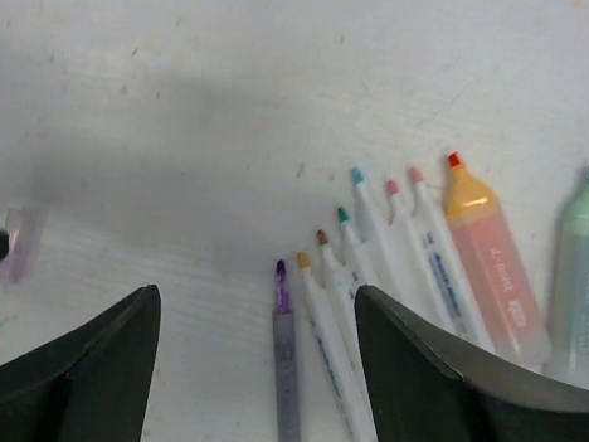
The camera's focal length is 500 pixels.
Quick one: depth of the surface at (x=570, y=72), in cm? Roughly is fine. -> 23 cm
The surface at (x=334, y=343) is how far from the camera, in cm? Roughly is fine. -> 24 cm
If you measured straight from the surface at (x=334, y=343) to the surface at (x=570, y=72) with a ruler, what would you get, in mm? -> 164 mm
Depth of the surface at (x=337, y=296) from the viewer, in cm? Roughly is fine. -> 24 cm
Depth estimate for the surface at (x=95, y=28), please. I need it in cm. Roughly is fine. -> 24 cm
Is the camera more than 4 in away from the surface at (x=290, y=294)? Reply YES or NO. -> YES
